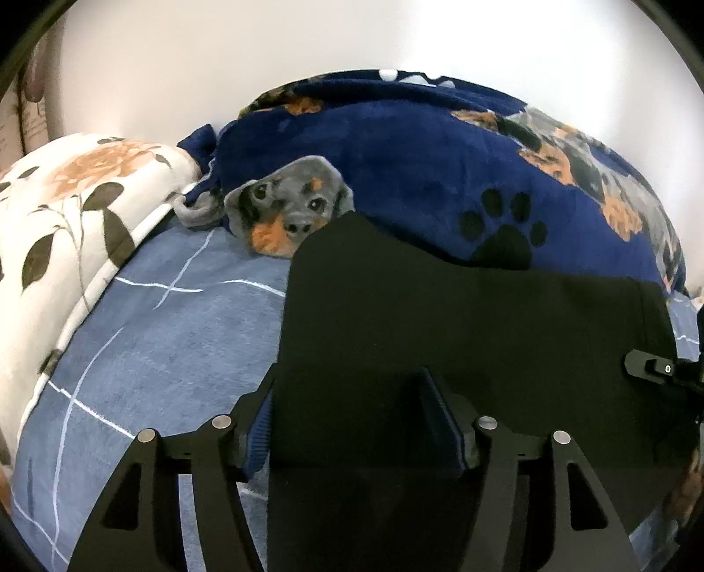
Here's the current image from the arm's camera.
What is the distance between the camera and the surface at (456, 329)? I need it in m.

roughly 0.135 m

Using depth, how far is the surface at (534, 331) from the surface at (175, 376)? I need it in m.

roughly 0.217 m

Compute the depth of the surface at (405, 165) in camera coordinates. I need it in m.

roughly 0.175 m

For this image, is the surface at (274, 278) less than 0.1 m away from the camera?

nope

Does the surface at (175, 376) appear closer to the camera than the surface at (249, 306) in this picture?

yep

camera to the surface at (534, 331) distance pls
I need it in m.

roughly 0.133 m

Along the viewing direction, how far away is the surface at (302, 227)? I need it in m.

roughly 0.199 m

